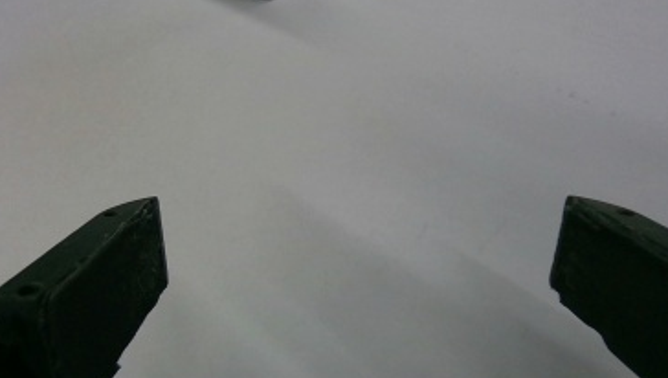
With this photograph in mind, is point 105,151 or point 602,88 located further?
point 105,151

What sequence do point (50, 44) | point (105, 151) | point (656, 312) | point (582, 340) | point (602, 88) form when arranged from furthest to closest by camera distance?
point (50, 44)
point (105, 151)
point (602, 88)
point (582, 340)
point (656, 312)

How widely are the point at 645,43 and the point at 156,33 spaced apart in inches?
9.14

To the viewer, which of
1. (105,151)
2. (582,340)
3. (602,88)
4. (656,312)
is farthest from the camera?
(105,151)

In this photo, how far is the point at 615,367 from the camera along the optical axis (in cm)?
11.0

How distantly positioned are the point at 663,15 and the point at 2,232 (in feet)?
0.956

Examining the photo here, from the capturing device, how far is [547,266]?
12.6 cm

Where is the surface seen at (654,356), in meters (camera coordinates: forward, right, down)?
(0.070, 0.055, 0.029)

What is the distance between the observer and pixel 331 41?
19.3 centimetres

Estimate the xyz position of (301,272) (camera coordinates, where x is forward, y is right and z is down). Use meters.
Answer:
(0.135, -0.011, 0.028)

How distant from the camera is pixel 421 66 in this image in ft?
0.576

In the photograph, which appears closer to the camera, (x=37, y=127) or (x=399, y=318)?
(x=399, y=318)

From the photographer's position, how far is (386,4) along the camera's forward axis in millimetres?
201

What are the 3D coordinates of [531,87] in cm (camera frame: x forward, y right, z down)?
(16.2, 7.9, -4.1)

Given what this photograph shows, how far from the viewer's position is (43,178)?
17.3 centimetres

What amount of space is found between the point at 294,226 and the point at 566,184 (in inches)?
3.74

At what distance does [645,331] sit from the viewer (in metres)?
0.071

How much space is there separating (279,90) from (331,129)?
1.35 inches

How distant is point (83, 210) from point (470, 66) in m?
0.174

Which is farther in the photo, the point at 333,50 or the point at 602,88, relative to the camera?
the point at 333,50

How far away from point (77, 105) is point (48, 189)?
50 millimetres

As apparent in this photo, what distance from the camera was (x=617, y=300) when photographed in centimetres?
7.6

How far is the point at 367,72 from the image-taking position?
0.178 metres
